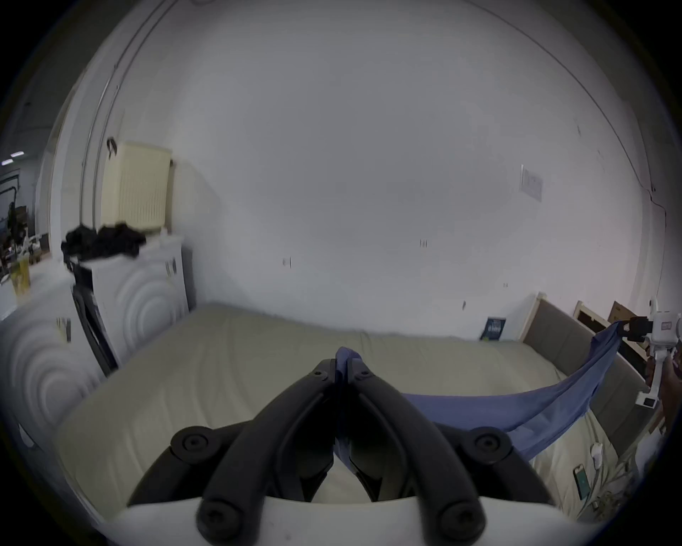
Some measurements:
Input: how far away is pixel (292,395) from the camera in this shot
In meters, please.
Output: Approx. 0.071 m.
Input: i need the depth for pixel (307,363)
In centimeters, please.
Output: Approx. 69.4 cm.
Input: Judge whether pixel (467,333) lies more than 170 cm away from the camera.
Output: No.
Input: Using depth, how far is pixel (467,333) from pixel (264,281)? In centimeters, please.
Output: Approx. 121.7 cm.
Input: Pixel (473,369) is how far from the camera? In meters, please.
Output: Approx. 0.725 m.
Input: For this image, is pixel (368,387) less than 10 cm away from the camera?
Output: Yes.
